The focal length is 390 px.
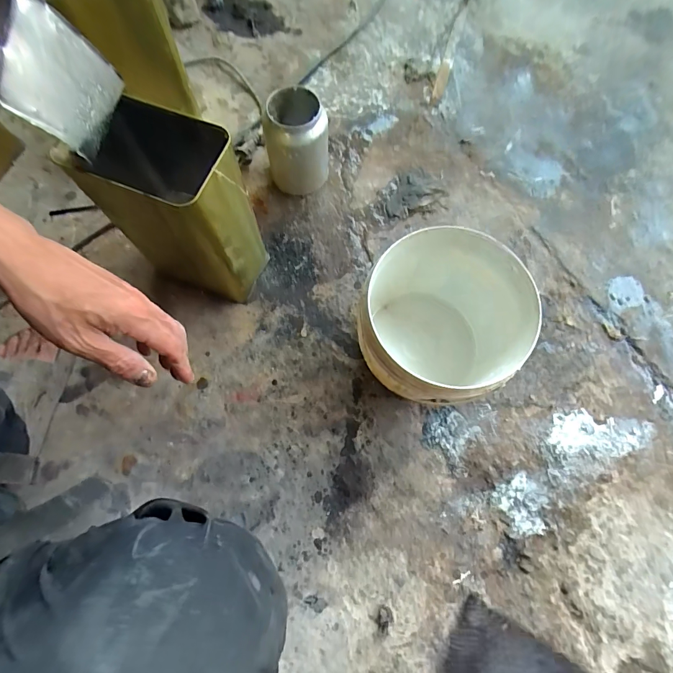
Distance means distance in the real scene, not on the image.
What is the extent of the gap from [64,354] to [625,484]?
85.6 centimetres

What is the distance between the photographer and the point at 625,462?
574mm

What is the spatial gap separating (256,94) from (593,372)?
30.89 inches

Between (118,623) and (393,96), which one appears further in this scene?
(393,96)

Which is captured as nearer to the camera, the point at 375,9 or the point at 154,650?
the point at 154,650

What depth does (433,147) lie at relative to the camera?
0.722m

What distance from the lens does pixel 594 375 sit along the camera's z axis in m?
0.612

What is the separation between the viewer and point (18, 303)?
26.3 cm

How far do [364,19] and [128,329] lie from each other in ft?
2.888

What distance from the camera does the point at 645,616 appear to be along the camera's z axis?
0.514 meters

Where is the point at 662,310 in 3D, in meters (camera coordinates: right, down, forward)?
(0.540, -0.043, 0.642)

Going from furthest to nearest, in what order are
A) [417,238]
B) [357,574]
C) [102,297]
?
1. [357,574]
2. [417,238]
3. [102,297]

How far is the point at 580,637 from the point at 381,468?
332 mm

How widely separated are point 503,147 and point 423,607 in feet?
2.569

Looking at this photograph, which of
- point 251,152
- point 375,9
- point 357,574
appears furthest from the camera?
point 375,9

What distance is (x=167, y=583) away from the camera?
6.79 inches

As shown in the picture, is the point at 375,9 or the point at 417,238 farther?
the point at 375,9

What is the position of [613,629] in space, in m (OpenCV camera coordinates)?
(0.366, 0.387, 0.512)

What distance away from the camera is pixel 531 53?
765mm

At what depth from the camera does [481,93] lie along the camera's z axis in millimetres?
739

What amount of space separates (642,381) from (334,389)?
0.483 m

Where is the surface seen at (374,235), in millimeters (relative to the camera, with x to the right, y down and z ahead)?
(66, -173, 665)

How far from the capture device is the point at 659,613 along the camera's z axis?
0.516 metres
